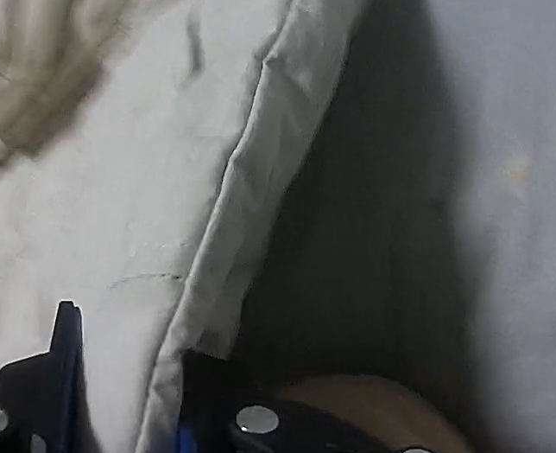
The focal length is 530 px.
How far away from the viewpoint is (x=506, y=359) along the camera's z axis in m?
0.15

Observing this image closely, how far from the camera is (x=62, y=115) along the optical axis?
1.215 feet

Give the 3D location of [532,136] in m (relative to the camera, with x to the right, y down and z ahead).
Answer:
(0.083, -0.026, 0.155)

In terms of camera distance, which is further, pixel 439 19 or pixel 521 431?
pixel 439 19

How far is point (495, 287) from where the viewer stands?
154mm

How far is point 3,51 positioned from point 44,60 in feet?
0.10

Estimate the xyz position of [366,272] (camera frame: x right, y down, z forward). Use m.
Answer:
(0.032, 0.016, 0.187)

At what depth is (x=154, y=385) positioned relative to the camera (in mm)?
91

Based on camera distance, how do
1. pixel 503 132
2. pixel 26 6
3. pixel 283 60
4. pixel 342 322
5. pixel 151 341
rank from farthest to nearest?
pixel 26 6, pixel 342 322, pixel 503 132, pixel 283 60, pixel 151 341

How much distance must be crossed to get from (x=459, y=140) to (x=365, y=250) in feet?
0.17

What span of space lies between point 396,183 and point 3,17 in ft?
0.99

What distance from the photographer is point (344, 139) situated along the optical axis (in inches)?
8.17

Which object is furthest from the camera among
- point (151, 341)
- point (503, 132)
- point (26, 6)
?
point (26, 6)

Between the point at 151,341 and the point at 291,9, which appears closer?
the point at 151,341

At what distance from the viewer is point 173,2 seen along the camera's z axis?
0.918 feet

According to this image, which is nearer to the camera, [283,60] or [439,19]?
[283,60]

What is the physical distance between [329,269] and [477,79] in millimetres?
87

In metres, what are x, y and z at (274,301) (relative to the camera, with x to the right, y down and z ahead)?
(-0.001, 0.030, 0.212)

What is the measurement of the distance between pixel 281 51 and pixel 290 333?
11.0cm

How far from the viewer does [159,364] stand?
0.309 ft

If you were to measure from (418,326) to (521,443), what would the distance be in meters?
0.05

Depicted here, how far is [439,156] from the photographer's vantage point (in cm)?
17.8

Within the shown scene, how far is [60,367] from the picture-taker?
9.2 centimetres
